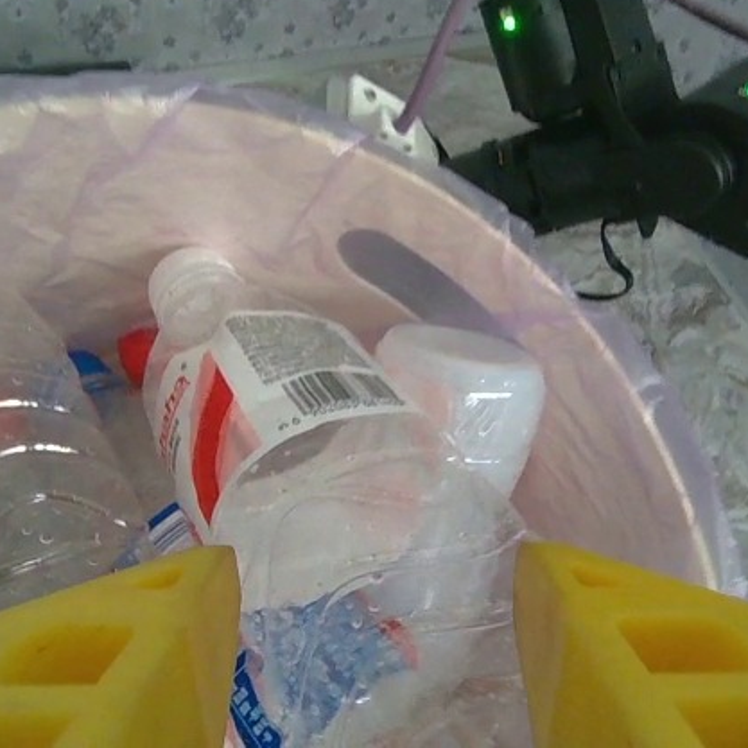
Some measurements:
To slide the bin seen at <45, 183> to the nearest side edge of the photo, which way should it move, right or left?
left
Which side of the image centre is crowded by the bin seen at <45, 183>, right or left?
left
